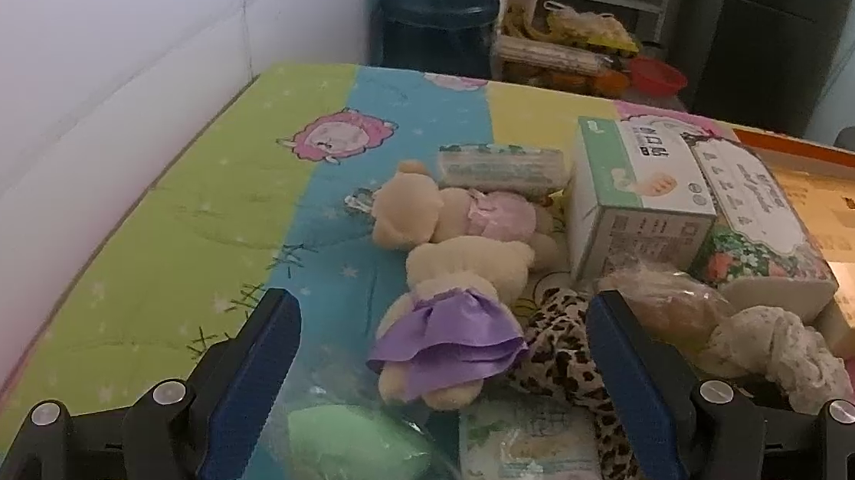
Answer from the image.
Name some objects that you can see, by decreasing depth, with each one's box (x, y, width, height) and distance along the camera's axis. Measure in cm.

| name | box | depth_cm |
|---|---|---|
| teddy bear | [371, 161, 190, 109] | 24.8 |
| green and white box | [567, 118, 149, 164] | 21.9 |
| white tissue packet | [688, 140, 150, 182] | 19.9 |
| teddy bear | [367, 235, 168, 175] | 16.4 |

